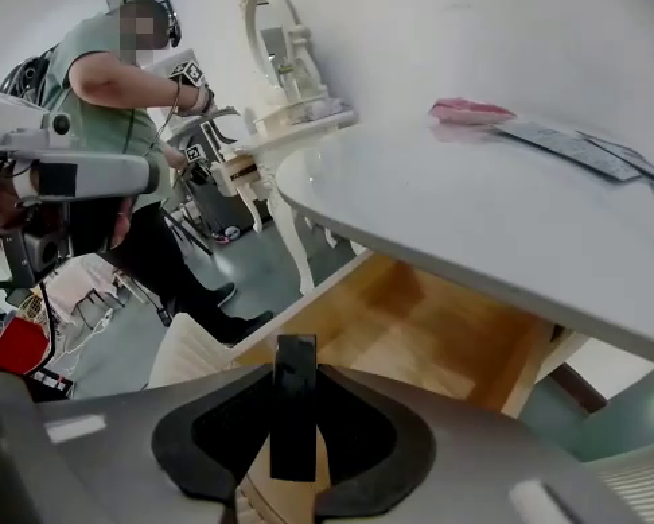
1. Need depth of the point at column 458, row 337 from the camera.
24.7cm
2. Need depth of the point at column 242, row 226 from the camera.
185.5cm
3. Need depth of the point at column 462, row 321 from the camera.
25.4cm
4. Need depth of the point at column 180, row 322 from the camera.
14.7cm
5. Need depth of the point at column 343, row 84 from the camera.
68.0cm
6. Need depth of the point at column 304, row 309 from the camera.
22.5cm
